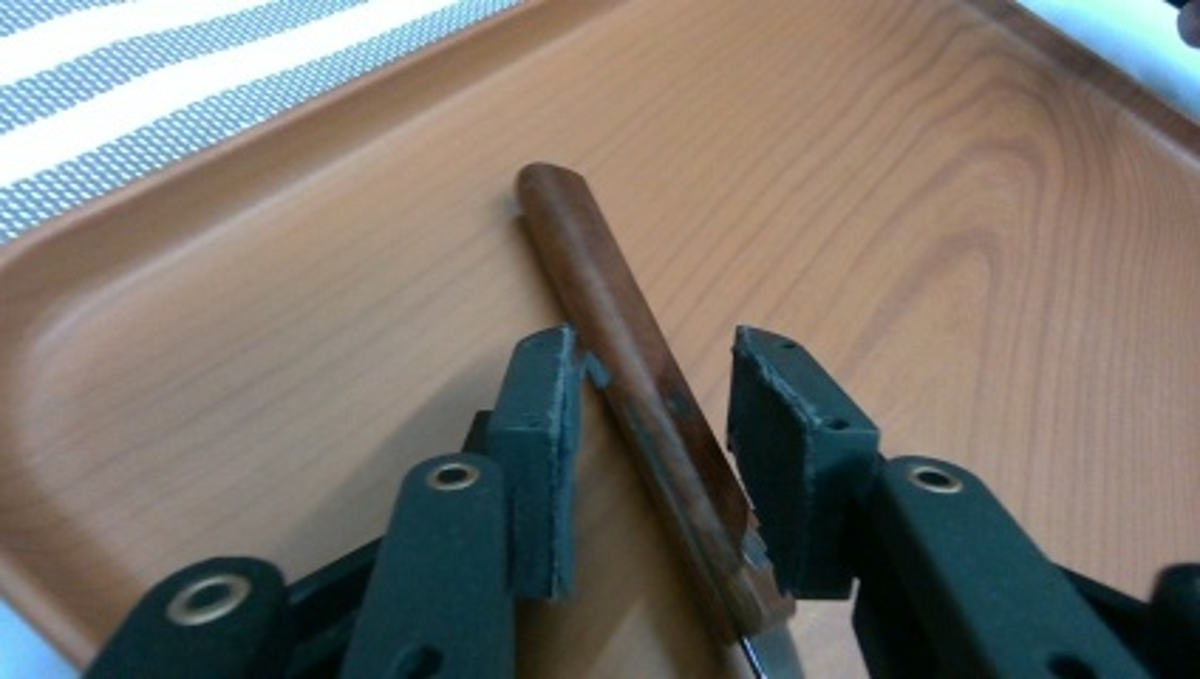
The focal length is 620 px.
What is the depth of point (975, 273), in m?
0.177
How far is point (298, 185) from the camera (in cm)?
12.4
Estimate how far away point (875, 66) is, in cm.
22.6
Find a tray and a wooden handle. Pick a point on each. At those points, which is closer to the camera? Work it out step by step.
Tray: pixel (898, 188), depth ≈ 18.8 cm
Wooden handle: pixel (686, 471), depth ≈ 9.1 cm
Depths: 9.1 < 18.8
Closer: wooden handle
